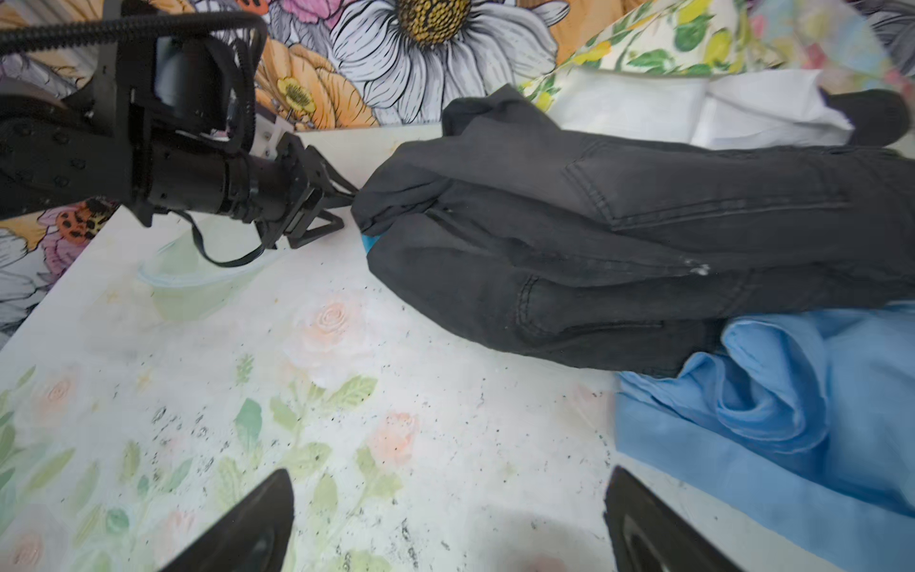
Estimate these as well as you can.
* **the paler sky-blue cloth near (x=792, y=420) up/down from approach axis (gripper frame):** Down: 57 millimetres
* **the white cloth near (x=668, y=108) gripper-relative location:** Right: 186 millimetres, up: 103 millimetres, forward: 241 millimetres
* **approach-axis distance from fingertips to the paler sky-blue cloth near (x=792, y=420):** 77 millimetres
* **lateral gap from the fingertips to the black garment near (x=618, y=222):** Right: 116 millimetres
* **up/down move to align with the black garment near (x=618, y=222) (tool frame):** Up: 36 millimetres
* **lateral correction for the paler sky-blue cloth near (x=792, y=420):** Right
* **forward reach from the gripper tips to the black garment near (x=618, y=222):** 150 millimetres
